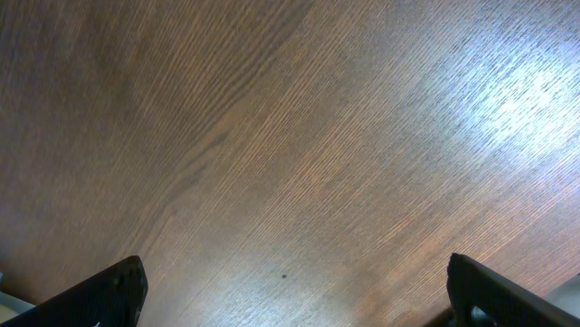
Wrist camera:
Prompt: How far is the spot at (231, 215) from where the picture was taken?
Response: 29.7 cm

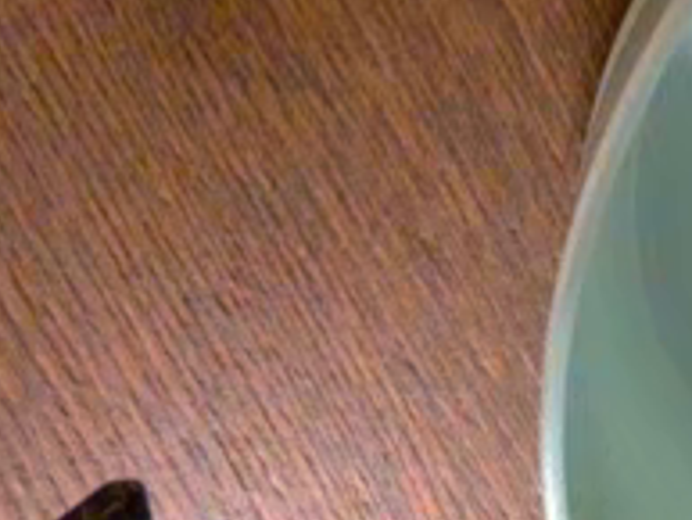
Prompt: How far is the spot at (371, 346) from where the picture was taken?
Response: 13.3 cm

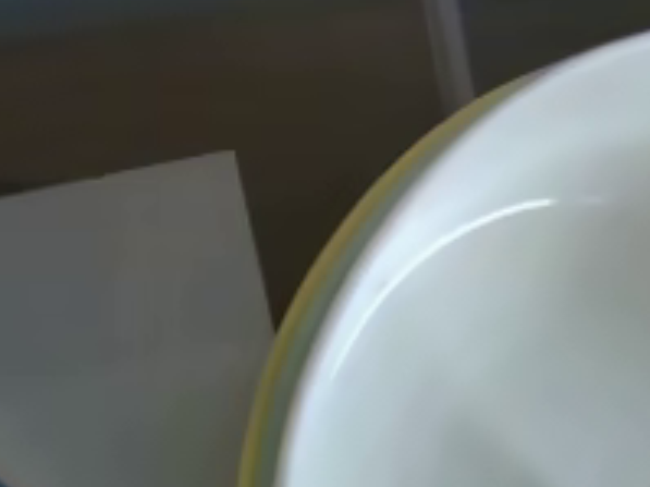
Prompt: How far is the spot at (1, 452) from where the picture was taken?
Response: 16.1 cm

